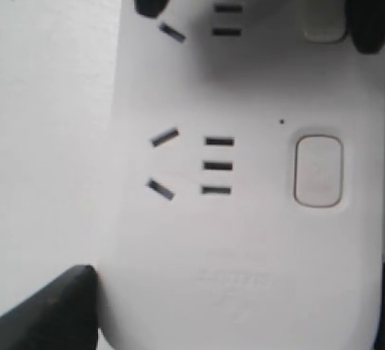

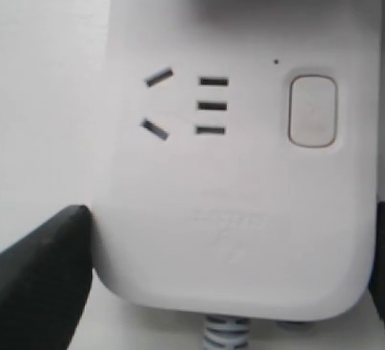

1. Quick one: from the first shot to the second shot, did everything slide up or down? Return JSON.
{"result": "up"}
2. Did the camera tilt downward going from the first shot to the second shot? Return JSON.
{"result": "yes"}
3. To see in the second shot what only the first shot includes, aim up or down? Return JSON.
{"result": "up"}
